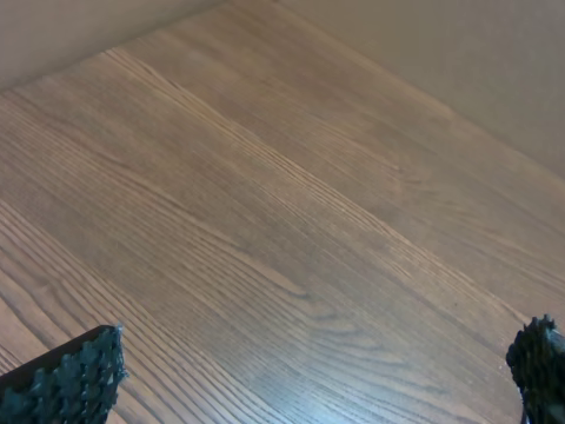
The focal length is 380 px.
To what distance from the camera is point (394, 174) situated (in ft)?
1.928

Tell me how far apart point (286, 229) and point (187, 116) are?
225 mm

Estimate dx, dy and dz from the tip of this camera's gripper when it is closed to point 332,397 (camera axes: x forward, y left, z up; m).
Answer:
(0.279, -0.045, -0.150)

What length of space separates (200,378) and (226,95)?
1.356ft

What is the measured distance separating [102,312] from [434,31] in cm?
69.5

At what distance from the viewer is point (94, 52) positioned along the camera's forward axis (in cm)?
58.7

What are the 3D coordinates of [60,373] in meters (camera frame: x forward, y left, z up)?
(0.073, 0.041, -0.030)

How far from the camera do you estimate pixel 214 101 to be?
1.928ft

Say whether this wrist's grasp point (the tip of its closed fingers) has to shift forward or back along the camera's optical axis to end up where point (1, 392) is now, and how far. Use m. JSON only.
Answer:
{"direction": "back", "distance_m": 0.031}

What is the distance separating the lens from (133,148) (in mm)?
499

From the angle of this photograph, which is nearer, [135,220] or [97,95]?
[135,220]

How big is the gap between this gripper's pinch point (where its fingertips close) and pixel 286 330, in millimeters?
323

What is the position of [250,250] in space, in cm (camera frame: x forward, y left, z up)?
(45.1, 3.7, -4.5)

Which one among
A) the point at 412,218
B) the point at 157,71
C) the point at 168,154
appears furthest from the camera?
the point at 157,71

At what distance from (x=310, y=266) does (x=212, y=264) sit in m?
0.114

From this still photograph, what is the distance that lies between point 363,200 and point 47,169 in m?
0.394

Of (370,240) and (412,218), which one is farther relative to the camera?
(412,218)

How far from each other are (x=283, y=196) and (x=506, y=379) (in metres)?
0.349

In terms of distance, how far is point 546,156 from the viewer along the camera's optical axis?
0.699 m

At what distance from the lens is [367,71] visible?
0.751m

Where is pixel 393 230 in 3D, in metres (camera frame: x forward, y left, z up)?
(0.521, -0.154, -0.025)

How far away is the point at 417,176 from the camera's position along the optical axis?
0.600m

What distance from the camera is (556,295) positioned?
20.52 inches

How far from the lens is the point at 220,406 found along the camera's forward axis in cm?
34.9

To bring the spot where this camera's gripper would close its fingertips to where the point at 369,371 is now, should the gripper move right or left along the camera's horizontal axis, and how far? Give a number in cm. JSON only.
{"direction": "right", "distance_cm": 8.6}

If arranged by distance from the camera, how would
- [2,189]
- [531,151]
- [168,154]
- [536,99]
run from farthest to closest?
[531,151]
[536,99]
[168,154]
[2,189]
